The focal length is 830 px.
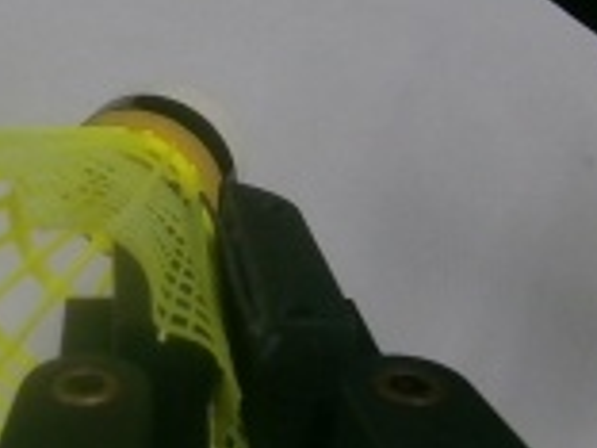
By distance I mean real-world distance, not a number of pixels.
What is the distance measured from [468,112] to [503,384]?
110 mm

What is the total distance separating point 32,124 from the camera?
23.8 centimetres

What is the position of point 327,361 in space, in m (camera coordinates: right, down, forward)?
(0.002, 0.013, 0.080)

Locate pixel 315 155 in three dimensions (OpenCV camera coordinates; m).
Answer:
(0.004, -0.023, 0.285)

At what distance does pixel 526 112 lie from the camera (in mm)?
353

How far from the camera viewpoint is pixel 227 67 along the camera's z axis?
0.29 meters

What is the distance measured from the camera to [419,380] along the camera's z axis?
0.08 metres

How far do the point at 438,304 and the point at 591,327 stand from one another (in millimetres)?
62

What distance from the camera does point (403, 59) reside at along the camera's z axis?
0.33m

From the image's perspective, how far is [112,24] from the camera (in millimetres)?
271

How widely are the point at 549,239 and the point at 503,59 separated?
0.09 meters

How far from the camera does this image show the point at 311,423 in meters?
0.08

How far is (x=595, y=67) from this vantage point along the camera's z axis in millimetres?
392

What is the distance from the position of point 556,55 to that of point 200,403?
1.094 ft

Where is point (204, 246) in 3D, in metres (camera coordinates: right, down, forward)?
(-0.012, 0.003, 0.107)

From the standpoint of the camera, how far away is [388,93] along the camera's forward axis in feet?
1.05

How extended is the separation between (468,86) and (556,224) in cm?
6.3

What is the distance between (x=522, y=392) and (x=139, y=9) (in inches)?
6.87

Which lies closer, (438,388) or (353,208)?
(438,388)
